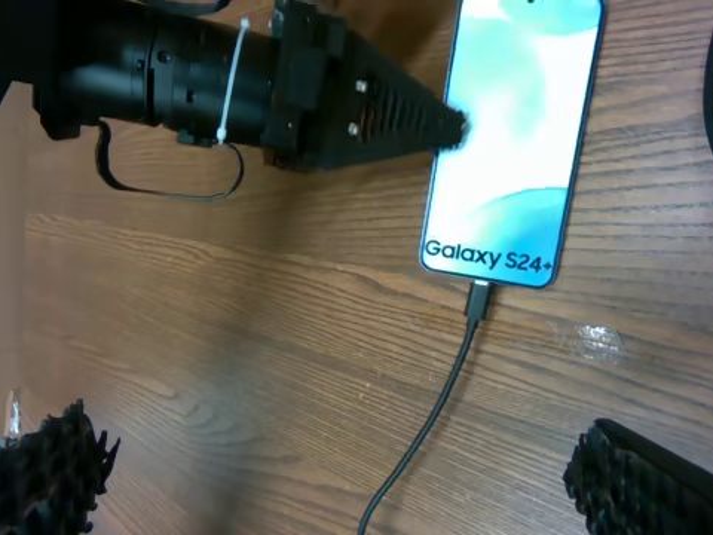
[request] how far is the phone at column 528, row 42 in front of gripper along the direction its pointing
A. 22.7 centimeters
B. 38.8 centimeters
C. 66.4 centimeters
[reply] A.
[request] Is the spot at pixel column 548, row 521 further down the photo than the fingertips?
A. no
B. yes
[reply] B.
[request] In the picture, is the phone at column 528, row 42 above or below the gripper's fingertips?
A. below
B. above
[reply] B.
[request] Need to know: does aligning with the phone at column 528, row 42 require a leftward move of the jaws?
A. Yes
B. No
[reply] B.
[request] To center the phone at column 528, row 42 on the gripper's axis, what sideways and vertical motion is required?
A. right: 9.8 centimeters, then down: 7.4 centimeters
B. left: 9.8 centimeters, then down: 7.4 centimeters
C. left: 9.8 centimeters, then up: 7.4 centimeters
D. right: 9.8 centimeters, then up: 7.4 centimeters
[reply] D.
